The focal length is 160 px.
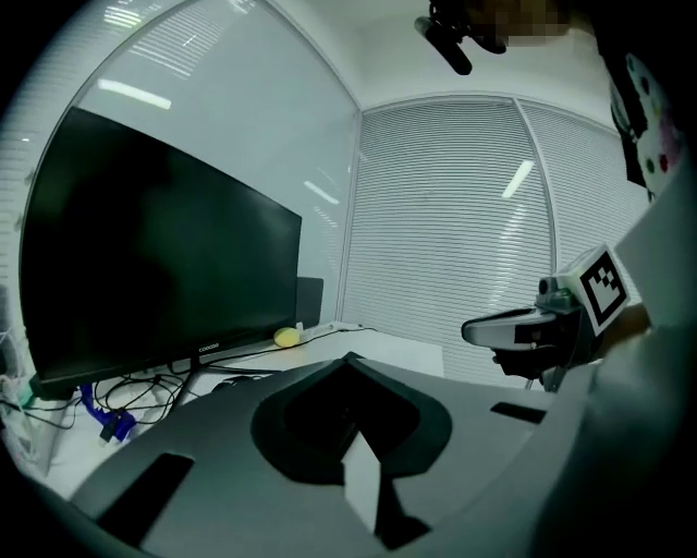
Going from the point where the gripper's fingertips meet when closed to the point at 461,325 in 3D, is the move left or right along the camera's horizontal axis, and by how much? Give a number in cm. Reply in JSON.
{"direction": "right", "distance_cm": 56.4}

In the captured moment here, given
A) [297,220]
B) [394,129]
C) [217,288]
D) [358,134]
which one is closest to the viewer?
[217,288]

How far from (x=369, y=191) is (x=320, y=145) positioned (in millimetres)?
408

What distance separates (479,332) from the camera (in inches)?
5.63

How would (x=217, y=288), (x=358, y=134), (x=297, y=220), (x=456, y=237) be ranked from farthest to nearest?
(x=358, y=134)
(x=456, y=237)
(x=297, y=220)
(x=217, y=288)

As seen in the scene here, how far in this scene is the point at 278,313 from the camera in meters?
0.47

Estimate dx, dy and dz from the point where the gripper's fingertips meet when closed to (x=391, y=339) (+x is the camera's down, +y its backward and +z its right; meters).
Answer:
(0.244, -0.655, 0.212)

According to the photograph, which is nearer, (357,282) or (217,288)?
(217,288)

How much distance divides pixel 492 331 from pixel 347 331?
2.396 feet

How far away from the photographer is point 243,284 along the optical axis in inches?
13.55

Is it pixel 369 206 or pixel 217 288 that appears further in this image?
pixel 369 206

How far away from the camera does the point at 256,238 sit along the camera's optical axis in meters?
0.37

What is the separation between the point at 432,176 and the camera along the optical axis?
792mm

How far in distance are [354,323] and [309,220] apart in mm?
639

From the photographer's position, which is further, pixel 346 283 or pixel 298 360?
pixel 346 283

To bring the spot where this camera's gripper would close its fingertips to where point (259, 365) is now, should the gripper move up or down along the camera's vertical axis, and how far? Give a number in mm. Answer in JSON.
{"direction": "down", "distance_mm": 193}

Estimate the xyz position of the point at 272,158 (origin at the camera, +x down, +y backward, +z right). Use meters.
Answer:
(-0.464, -0.518, -0.284)

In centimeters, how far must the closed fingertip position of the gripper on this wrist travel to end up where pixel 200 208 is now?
35.2

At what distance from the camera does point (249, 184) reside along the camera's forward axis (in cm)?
46.9

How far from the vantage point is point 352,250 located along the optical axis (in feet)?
3.35

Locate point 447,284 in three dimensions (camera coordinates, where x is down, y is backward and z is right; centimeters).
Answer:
(3.0, -75.4, 50.6)

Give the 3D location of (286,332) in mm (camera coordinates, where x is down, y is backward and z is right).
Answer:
(189, -542, -209)

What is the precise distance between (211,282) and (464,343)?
1.01m

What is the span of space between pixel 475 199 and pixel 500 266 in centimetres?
36.7

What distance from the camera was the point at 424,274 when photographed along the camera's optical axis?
2.658 feet

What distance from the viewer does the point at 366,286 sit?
963 mm

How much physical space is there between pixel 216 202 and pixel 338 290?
0.81 m
